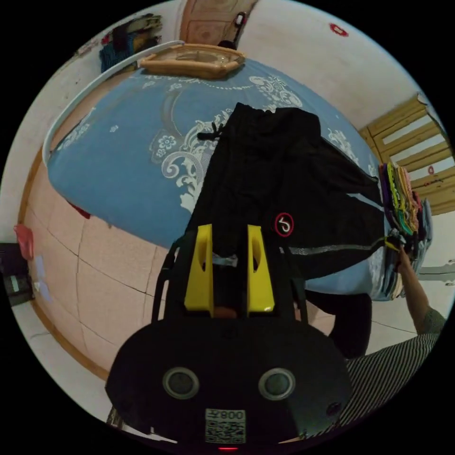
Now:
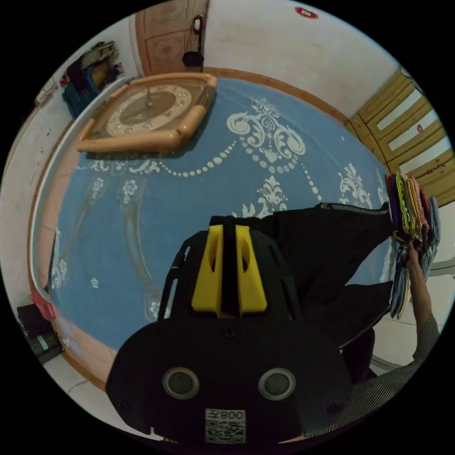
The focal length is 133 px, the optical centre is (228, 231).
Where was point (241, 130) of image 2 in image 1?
[258, 82]
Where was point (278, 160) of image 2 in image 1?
[280, 101]
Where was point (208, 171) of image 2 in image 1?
[232, 90]
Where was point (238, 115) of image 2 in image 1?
[257, 77]
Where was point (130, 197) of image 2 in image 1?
[174, 89]
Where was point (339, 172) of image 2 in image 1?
[329, 128]
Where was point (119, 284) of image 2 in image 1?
[139, 127]
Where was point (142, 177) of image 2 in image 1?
[187, 84]
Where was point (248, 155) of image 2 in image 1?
[260, 92]
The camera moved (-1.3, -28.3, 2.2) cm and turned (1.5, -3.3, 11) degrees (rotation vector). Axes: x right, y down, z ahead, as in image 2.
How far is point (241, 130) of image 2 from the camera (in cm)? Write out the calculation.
Match in image 1: (258, 82)
Lens distortion: too large to triangulate
Depth ≈ 26.9 cm
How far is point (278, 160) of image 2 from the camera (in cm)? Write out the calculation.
Match in image 1: (280, 101)
Lens distortion: too large to triangulate
Depth ≈ 27.3 cm
